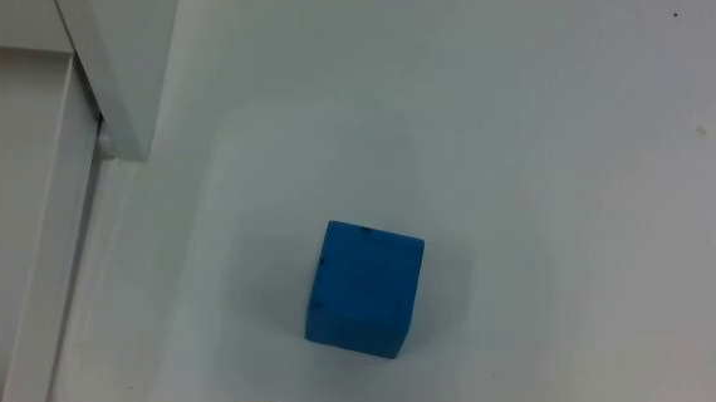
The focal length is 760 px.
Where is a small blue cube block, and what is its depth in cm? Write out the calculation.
Location: (363, 288)
Endpoints: (351, 350), (376, 230)
Span in pixels = sqrt((376 - 351)^2 + (350 - 230)^2) = 123 px
True span: about 6.5 cm
Distance = focal length * true span / span in pixels = 760 * 6.5 / 123 = 40.2 cm
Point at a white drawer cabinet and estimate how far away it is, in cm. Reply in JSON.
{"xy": [119, 16], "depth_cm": 38.5}
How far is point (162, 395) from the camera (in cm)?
39.7
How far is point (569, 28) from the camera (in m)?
0.517
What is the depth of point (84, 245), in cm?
43.3
